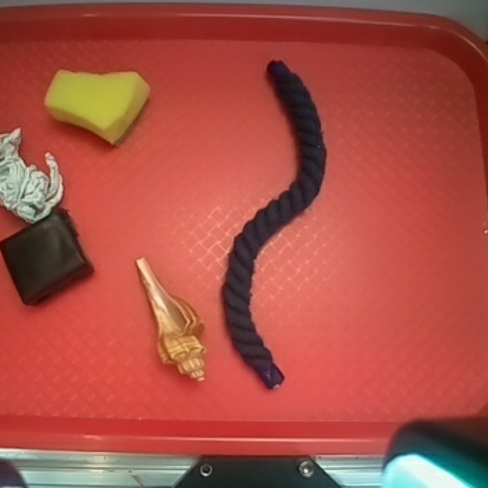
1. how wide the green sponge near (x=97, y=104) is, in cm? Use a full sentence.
From the image, the width of the green sponge near (x=97, y=104) is estimated at 3.7 centimetres.
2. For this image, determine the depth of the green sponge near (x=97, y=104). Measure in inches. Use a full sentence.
Along the camera's viewing axis, the green sponge near (x=97, y=104) is 11.1 inches out.
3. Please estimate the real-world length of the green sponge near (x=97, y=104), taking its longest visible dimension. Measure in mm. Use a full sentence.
Along its longest axis, the green sponge near (x=97, y=104) measures 58 millimetres.
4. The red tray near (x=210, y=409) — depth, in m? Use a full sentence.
The camera sees the red tray near (x=210, y=409) at a depth of 0.289 metres.
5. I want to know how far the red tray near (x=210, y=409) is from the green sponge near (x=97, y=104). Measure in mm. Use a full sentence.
In the real scene, the red tray near (x=210, y=409) and the green sponge near (x=97, y=104) are separated by 206 millimetres, point to point.
